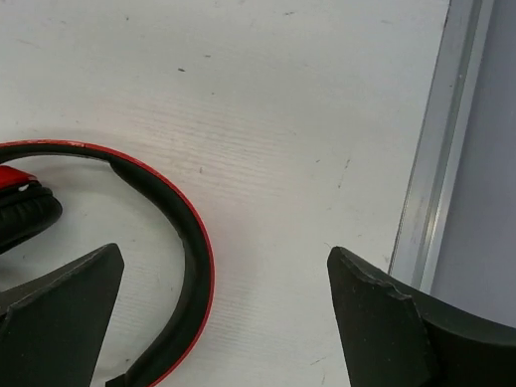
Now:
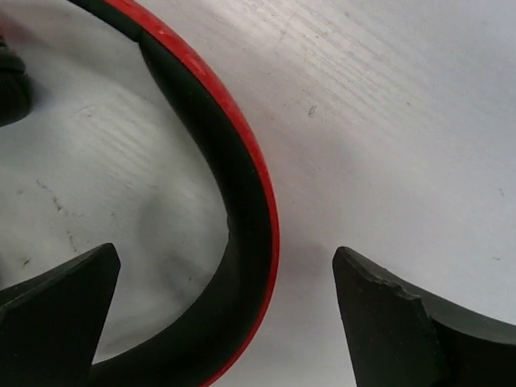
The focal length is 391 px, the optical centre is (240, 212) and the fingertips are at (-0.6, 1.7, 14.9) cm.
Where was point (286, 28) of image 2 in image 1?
[173, 137]
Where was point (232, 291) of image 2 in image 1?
[195, 276]
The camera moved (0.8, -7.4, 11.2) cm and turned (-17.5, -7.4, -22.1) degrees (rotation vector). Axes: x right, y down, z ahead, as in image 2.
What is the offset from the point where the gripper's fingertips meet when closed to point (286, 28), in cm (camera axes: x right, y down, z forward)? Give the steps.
In image 1: (173, 137)
Lens distortion: small, but the point shifts too little to triangulate reliably
Depth ≈ 13.4 cm
Right of the camera = (x - centre x) · depth / focal length = (286 - 240) · 13.4 / 391 = 1.6 cm
Down from the camera = (y - centre y) · depth / focal length = (28 - 212) · 13.4 / 391 = -6.3 cm
From the fingertips = (right, down, depth) - fingertips = (1.6, -6.3, 13.4) - (-0.6, 1.7, 14.9) = (2.2, -8.0, -1.5) cm
Is that point where the fingertips would close? no
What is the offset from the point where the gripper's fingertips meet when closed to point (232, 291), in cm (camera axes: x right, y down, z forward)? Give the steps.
In image 1: (195, 276)
Lens distortion: small
With the camera's turn undone = (195, 276) rotated by (17.5, 7.4, 22.1) degrees = (247, 146)
Shift in y = 146 - 291 = -145 px
Pixels from centre = 146 - 212 = -66 px
Depth = (focal length · move down - pixels from centre · move ahead) / shift = (391 · (-7.4) - (-66) · 11.2) / (-145) = (-2893.4 - (-739.2)) / (-145) = -2154.2 / (-145) = 14.9 cm
Right of the camera = (x - centre x) · depth / focal length = (232 - 240) · 14.9 / 391 = -0.3 cm
Down from the camera = (y - centre y) · depth / focal length = (291 - 212) · 14.9 / 391 = 3.0 cm
From the fingertips = (right, down, depth) - fingertips = (-0.3, 3.0, 14.9) - (-0.6, 1.7, 14.9) = (0.3, 1.3, 0.0) cm
Is that point where the fingertips would close? yes
